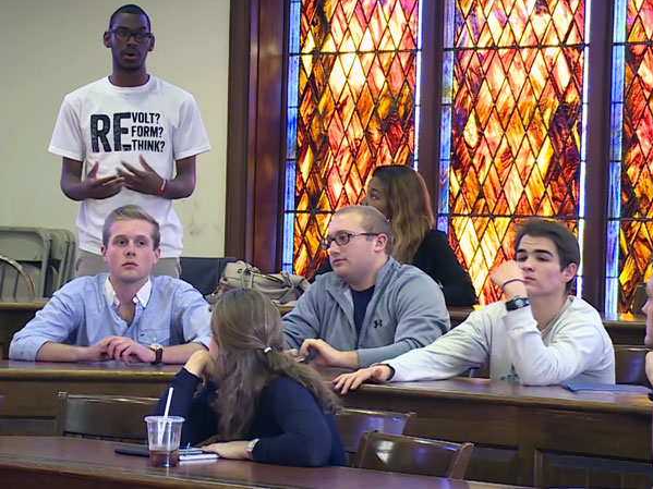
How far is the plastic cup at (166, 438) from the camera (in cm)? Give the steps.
Edge pixels: (162, 415), (162, 467)
Physical size ≈ 9.8 cm
Size in the image = 467 - 415 = 52 px
Focal length ≈ 2370 px
Distance from the camera = focal length · physical size / size in the image = 2370 · 9.8 / 52 = 446.7 cm
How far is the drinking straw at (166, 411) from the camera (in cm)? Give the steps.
Edge pixels: (172, 386), (159, 441)
Physical size ≈ 10.6 cm
Size in the image = √((172 - 159)² + (441 - 386)²) = 57 px
Distance from the camera = focal length · physical size / size in the image = 2370 · 10.6 / 57 = 440.7 cm
